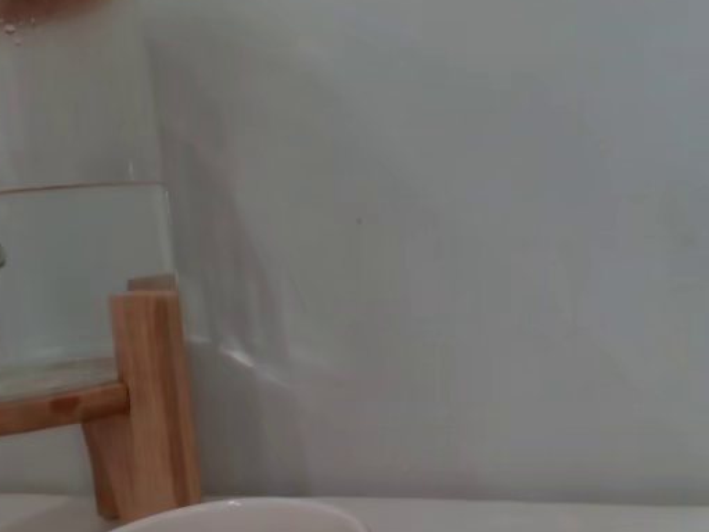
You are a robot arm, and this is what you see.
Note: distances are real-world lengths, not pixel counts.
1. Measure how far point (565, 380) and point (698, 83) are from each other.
About 164 millimetres
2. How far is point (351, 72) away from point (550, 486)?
About 253 millimetres
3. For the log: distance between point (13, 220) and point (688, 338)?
About 331 millimetres
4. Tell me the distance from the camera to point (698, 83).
About 420 millimetres
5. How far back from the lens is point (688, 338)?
About 435 millimetres
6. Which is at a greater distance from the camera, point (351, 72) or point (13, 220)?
Point (351, 72)
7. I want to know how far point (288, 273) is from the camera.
About 491 millimetres
